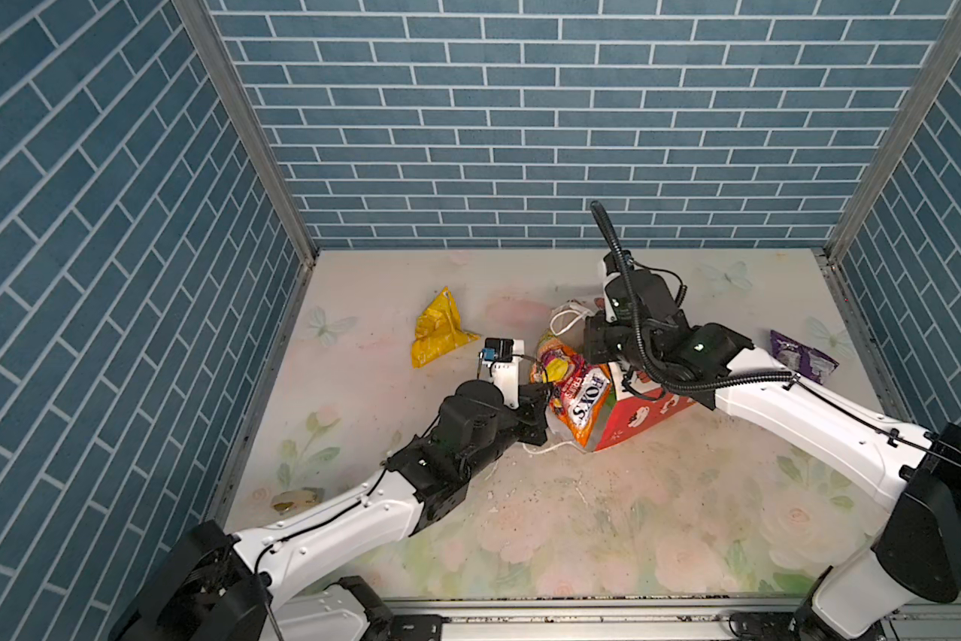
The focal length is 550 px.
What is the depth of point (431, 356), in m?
1.04
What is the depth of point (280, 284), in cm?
119.0
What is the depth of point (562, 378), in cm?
82.9
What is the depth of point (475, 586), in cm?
80.6
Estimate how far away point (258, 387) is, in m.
1.08
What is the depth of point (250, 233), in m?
1.06
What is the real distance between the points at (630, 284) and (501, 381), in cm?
23.9
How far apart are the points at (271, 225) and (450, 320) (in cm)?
44.6
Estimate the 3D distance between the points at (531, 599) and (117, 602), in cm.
54.6
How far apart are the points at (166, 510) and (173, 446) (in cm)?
9.2
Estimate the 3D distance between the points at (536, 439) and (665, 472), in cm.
29.8
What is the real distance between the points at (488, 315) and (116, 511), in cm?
64.9
